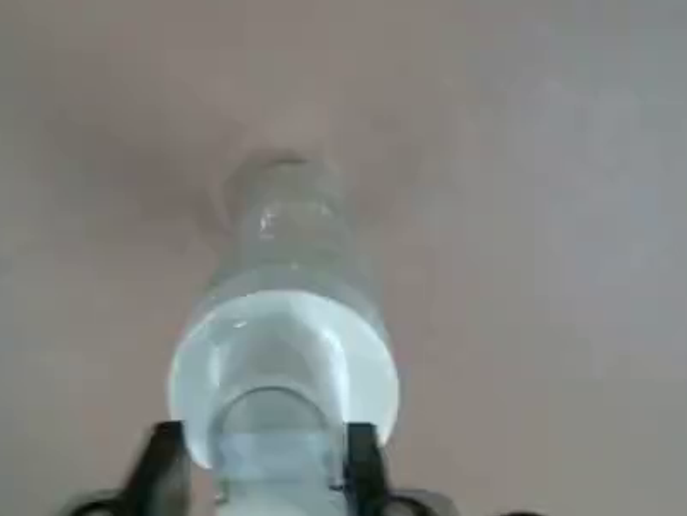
Check: pixel (x=76, y=486) nearer than 30 inches to camera? (yes/no)
Answer: Yes.
Give the depth of pixel (x=425, y=402) relative to the camera. A rough figure will do.
Answer: 17 inches.
distance camera pixel (x=67, y=216)
A rough figure will do.
Answer: 15 inches.
Estimate the real-world distance between pixel (x=483, y=321) and pixel (x=343, y=168). A rough figure will do.
Answer: 5 inches.
